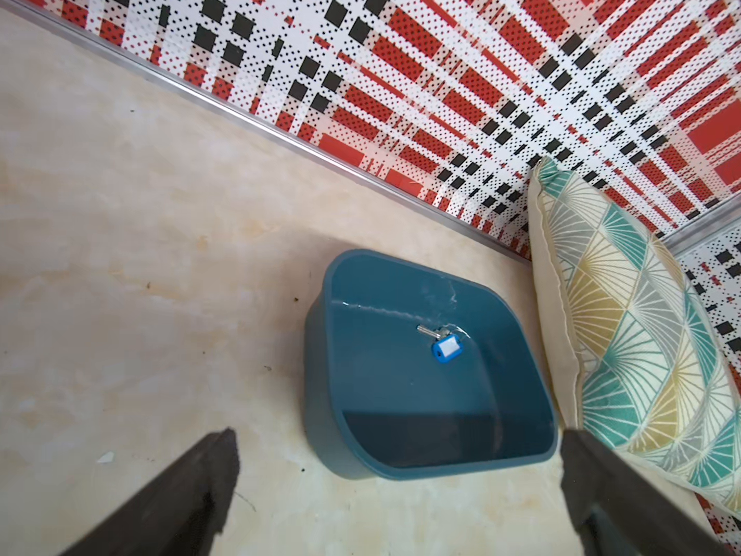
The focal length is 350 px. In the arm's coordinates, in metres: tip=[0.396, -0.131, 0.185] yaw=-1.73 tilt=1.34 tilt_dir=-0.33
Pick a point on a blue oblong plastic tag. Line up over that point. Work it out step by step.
Blue oblong plastic tag: pixel (446, 347)
Spot straight below the gripper: (211, 549)
Gap right in the image ≈ 0.183 m
Gap up in the image ≈ 0.179 m
Image right, in the arm's axes = (cos(yaw), sin(yaw)) = (cos(-1.73), sin(-1.73)) = (-0.159, -0.987)
Image up, in the arm's axes = (-sin(yaw), cos(yaw)) = (0.987, -0.159)
Move = gap right * image right + gap up * image up = 0.183 * (-0.159, -0.987) + 0.179 * (0.987, -0.159) = (0.148, -0.209) m
Target = tip + move = (0.396, -0.131) + (0.148, -0.209) = (0.544, -0.340) m
Length of the move = sqrt(0.148^2 + (-0.209)^2) = 0.256 m
Already lined up (within 0.02 m)? 0.256 >= 0.02, so no
